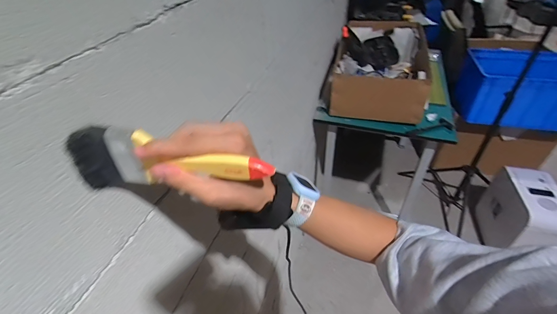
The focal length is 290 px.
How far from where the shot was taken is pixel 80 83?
25.6cm

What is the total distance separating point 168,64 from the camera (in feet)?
1.19

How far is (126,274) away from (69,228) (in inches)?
4.55

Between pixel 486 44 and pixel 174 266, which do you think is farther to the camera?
pixel 486 44

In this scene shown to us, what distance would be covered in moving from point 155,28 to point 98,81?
9.9 centimetres

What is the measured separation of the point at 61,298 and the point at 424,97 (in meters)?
1.21

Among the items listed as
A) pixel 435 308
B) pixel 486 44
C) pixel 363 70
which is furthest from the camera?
pixel 486 44

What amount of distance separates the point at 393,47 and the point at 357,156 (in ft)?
2.70

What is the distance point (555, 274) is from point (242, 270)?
0.67 m

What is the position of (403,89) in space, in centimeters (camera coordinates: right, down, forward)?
(47.5, -25.8, 111.6)

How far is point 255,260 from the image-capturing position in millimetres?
1000

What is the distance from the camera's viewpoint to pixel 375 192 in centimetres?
193.3

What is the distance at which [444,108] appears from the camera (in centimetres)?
128.8

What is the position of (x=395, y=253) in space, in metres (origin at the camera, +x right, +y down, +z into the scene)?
(0.144, 0.119, 0.360)

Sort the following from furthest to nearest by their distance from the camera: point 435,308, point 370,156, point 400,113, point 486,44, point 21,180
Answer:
point 370,156
point 486,44
point 400,113
point 435,308
point 21,180

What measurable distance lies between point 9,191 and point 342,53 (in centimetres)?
143.0

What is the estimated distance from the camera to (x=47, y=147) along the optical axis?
0.786 ft

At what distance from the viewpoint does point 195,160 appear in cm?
26.2

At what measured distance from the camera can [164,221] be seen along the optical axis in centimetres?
40.7

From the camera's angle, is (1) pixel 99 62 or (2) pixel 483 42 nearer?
(1) pixel 99 62

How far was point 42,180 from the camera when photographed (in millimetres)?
241

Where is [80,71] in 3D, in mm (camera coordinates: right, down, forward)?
(-171, -74, 254)

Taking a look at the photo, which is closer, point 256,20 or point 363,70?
point 256,20
